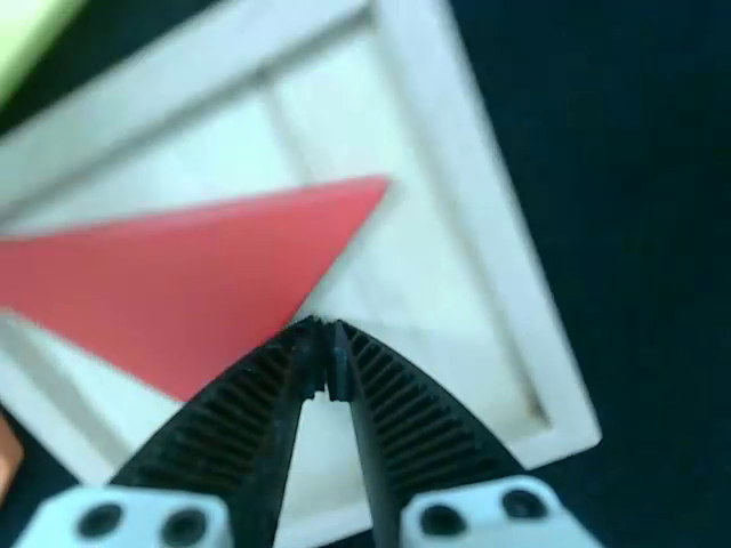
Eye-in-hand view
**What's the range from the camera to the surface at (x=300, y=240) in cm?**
Around 11.9 cm.

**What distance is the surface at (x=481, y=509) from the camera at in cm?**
Around 7.5 cm.

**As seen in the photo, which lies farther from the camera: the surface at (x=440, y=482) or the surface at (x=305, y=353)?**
The surface at (x=305, y=353).

